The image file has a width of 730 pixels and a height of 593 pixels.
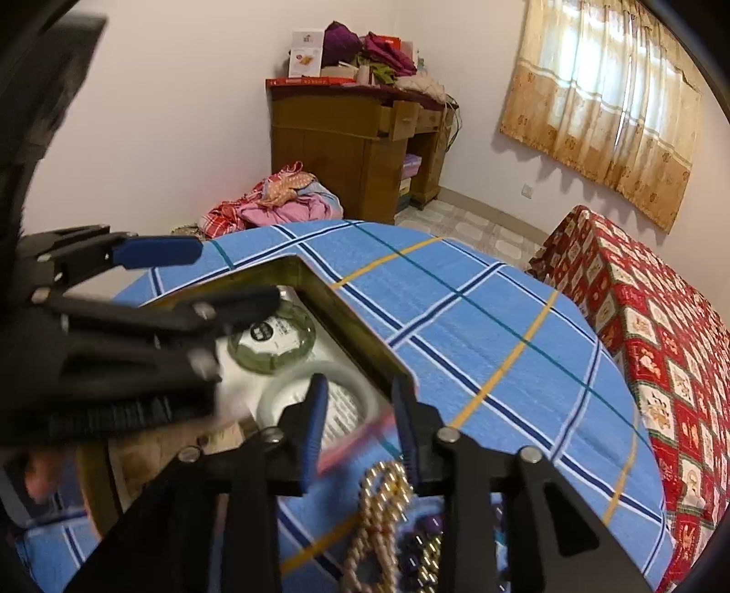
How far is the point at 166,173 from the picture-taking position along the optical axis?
797mm

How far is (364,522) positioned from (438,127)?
189.4cm

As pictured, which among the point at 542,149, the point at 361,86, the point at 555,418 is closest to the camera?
the point at 555,418

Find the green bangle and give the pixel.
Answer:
[274,340]

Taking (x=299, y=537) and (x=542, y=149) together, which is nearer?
(x=299, y=537)

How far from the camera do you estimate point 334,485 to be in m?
0.14

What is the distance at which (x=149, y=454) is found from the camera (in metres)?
0.12

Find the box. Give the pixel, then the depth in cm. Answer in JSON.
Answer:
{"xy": [356, 338], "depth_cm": 18.3}

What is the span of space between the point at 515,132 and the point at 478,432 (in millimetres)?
2008

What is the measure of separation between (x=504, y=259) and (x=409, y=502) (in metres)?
1.73

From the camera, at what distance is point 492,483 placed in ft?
0.20

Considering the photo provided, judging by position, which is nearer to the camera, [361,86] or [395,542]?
[395,542]

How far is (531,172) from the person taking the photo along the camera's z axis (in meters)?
1.52

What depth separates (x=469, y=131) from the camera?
1590 mm

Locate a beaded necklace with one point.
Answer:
[379,511]

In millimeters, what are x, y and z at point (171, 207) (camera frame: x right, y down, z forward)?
(-753, -422, 903)

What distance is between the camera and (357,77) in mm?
901

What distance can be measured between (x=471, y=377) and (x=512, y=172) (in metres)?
2.04

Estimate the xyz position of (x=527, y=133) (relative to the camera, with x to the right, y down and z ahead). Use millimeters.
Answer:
(1136, -1179, 1319)

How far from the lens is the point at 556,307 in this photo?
0.26 m
